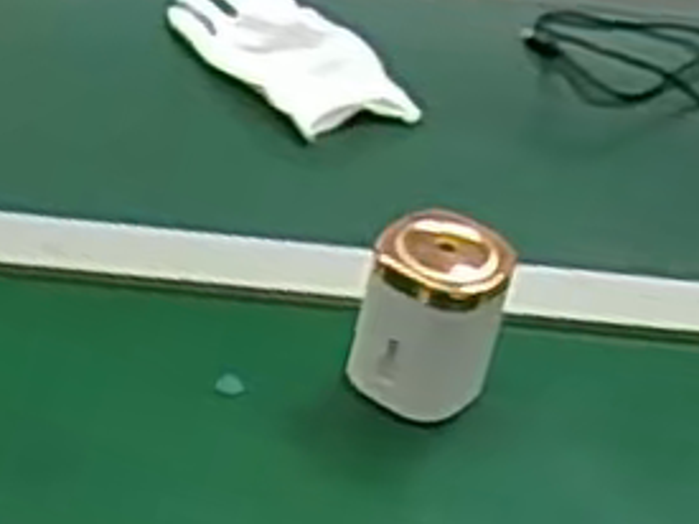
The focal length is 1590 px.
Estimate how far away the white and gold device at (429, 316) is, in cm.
70.1
